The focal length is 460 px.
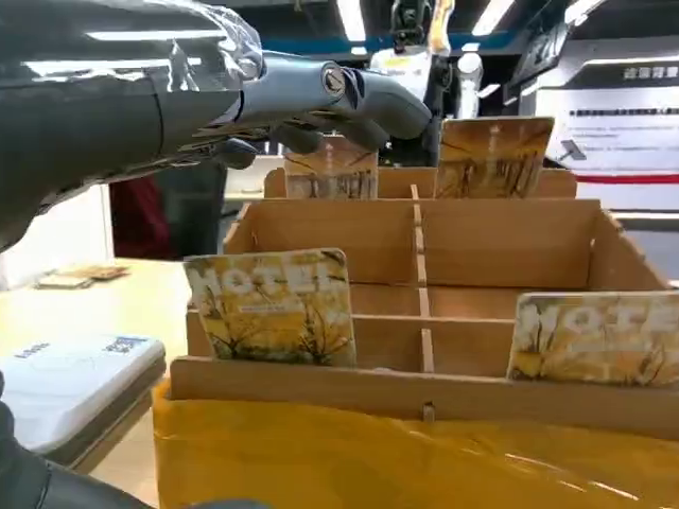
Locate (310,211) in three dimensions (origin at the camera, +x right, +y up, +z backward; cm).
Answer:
(-1.6, 2.3, -24.0)

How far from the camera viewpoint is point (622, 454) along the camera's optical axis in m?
0.14

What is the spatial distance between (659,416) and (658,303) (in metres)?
0.04

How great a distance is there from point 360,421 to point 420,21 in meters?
1.98

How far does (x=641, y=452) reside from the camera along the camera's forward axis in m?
0.14

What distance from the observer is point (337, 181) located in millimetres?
237

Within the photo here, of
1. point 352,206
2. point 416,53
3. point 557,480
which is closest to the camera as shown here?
point 557,480

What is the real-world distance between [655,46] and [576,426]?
5664 millimetres

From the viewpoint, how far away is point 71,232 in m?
0.58

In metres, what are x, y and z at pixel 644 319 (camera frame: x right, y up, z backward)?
(0.081, -0.017, -0.126)

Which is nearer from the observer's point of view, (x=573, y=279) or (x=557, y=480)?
(x=557, y=480)

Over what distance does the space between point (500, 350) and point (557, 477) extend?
0.04m

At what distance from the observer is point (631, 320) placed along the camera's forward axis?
0.13 metres

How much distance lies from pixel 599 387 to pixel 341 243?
13.7cm

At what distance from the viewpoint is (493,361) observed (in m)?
0.16

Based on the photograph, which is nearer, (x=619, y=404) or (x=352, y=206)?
(x=619, y=404)

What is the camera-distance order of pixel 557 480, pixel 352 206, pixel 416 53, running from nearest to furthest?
pixel 557 480 < pixel 352 206 < pixel 416 53

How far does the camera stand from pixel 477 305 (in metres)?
0.23

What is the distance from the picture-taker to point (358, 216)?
9.43 inches

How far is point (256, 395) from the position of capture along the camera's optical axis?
0.477 feet

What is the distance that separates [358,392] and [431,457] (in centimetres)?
2.9

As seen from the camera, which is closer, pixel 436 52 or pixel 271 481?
pixel 271 481

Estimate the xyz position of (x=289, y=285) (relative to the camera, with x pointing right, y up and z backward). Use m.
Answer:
(-0.015, -0.009, -0.135)
